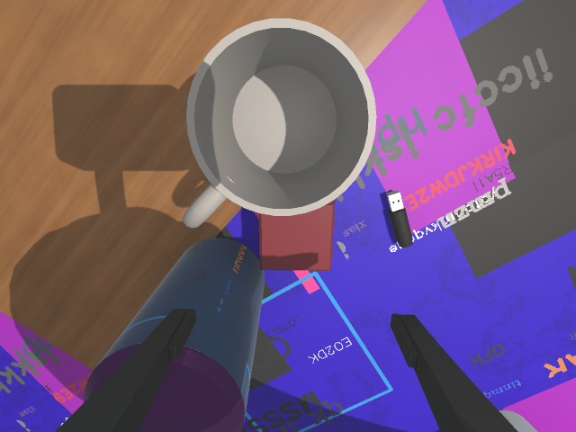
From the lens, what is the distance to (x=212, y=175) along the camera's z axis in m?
0.131

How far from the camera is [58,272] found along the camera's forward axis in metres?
0.245

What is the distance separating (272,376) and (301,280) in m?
0.095

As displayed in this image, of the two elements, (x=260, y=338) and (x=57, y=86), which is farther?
(x=260, y=338)

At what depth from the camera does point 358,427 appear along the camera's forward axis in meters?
0.291

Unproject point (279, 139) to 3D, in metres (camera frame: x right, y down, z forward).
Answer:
(-0.006, -0.050, 0.212)

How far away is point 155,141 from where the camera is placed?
217mm

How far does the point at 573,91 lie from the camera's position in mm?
208

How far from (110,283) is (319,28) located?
0.232 meters

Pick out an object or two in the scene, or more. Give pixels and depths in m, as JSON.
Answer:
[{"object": "plug", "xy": [399, 220], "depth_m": 0.220}, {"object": "can", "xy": [211, 346], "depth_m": 0.132}, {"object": "cube", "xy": [297, 240], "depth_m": 0.191}, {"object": "mug", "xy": [278, 120], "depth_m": 0.208}]

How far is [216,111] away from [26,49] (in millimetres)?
143

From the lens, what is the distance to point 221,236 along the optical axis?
0.238 m

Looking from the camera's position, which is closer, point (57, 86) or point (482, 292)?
point (57, 86)

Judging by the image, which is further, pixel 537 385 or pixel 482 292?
pixel 537 385

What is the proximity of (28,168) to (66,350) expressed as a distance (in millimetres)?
150

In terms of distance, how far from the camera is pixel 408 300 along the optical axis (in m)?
0.253

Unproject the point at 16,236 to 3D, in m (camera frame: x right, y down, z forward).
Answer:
(-0.199, 0.015, 0.237)

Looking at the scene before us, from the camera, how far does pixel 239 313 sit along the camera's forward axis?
16.4 cm
